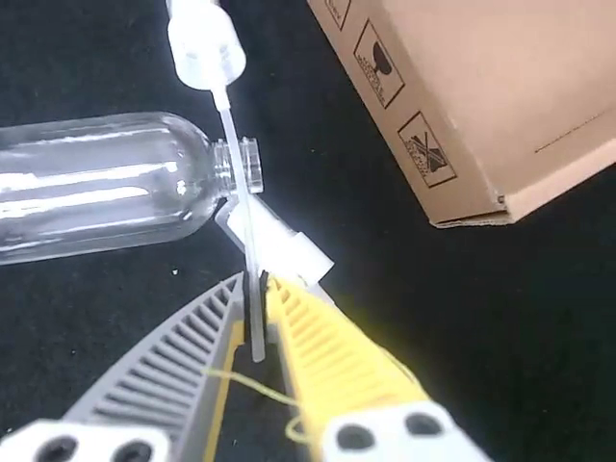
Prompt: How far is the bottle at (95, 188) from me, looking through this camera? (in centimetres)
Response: 13.3 cm.

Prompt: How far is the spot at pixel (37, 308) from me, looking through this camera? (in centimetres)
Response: 16.0 cm.

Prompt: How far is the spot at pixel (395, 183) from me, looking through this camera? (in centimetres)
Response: 17.0 cm.

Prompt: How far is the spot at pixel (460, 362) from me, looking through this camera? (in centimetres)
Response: 16.5 cm.

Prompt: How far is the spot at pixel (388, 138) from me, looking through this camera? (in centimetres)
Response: 16.7 cm.

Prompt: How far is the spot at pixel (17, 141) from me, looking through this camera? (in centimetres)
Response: 13.3 cm.

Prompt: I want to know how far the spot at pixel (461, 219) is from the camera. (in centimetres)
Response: 14.5 cm.

